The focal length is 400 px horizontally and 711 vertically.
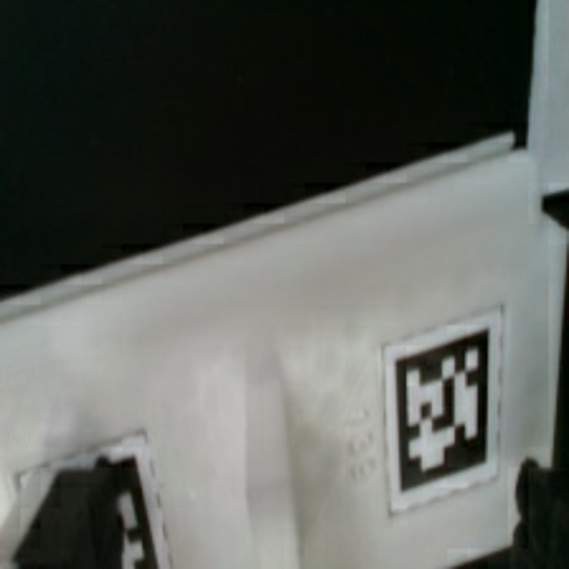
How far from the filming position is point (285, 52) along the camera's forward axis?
0.258 feet

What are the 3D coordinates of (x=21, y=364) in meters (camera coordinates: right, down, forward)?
(-0.051, 0.009, 0.077)

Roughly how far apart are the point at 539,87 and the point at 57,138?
9.8 centimetres

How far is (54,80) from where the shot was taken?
75 millimetres

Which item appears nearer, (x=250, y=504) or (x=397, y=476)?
(x=250, y=504)

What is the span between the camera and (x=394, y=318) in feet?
0.270

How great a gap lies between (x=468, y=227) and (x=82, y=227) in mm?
77

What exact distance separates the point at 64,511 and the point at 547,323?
3.78 inches

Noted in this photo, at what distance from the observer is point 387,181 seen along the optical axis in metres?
0.085

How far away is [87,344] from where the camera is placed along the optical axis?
7.7 centimetres

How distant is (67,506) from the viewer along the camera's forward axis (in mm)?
68

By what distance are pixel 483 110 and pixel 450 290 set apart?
0.023 m

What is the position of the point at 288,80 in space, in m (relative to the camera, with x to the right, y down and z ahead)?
(0.000, -0.022, 0.080)

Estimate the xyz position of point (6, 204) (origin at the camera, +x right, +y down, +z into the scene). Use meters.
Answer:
(-0.055, -0.008, 0.079)

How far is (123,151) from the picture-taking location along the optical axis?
79 millimetres

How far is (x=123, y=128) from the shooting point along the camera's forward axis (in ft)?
0.257

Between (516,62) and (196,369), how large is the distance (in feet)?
0.245

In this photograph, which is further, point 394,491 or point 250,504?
point 394,491

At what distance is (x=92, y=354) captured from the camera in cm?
7.8

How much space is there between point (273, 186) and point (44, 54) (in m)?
0.045
